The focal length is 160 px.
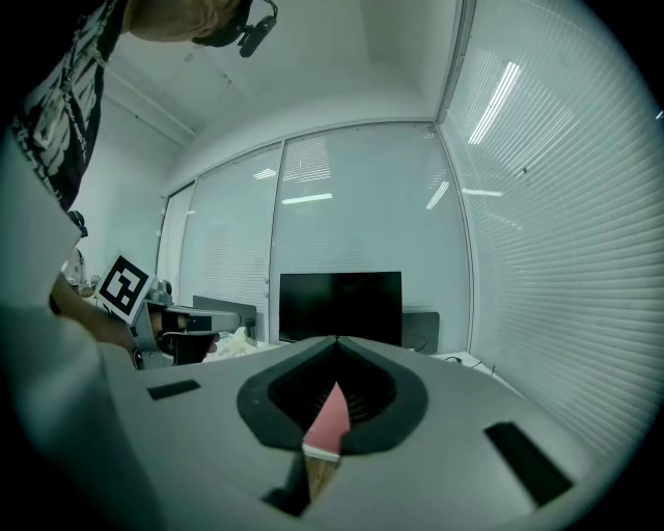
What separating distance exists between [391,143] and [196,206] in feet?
6.587

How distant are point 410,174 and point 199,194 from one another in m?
2.102

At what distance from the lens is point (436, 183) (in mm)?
817

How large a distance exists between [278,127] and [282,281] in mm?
1465

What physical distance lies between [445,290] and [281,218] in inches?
44.28

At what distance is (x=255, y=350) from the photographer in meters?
0.766

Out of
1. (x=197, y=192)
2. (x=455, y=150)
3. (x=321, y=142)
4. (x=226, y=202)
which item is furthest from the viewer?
(x=197, y=192)

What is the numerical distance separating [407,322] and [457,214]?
692 mm

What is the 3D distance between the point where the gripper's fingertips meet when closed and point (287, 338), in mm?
776

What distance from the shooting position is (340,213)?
94.3cm

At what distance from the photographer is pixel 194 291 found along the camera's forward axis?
1.226m

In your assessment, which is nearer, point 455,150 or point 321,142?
point 455,150

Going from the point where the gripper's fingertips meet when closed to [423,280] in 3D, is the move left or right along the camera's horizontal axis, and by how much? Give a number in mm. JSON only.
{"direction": "right", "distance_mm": 496}

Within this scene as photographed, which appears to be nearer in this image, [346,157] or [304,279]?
[304,279]

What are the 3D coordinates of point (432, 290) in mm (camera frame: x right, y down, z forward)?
(533, 156, 772)

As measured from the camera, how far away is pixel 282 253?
1.011 metres

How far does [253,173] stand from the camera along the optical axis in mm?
1177

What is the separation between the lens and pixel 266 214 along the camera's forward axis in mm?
1079

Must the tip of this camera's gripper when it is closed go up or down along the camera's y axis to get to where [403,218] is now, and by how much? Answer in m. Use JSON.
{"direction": "up", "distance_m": 0.309}

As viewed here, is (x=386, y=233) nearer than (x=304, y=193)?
Yes

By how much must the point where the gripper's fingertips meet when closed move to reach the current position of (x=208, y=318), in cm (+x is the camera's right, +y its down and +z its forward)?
(-14.6, 1.5, 4.7)

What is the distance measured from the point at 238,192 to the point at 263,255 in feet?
2.273

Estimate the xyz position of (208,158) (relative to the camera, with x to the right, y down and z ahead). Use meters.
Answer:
(-1.597, -1.319, 1.441)

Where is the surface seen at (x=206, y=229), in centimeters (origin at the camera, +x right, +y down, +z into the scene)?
(-123.6, -31.7, 126.1)

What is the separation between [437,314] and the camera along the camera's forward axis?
0.716 metres

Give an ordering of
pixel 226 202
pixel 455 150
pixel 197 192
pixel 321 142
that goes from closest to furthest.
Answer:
1. pixel 455 150
2. pixel 321 142
3. pixel 226 202
4. pixel 197 192

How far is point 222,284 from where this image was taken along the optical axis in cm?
112.6
